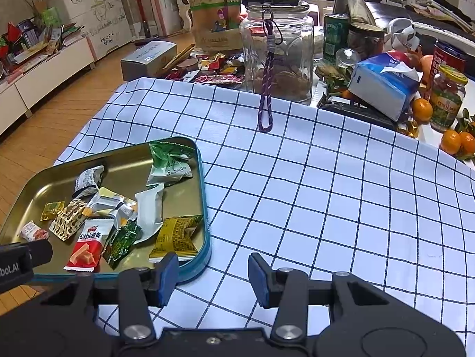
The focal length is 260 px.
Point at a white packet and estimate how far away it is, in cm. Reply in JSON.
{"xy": [149, 201], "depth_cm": 30.5}
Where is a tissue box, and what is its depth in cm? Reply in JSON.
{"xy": [384, 82], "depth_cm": 31.2}
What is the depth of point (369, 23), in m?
0.423
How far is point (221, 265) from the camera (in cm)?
26.2
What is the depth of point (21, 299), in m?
0.566
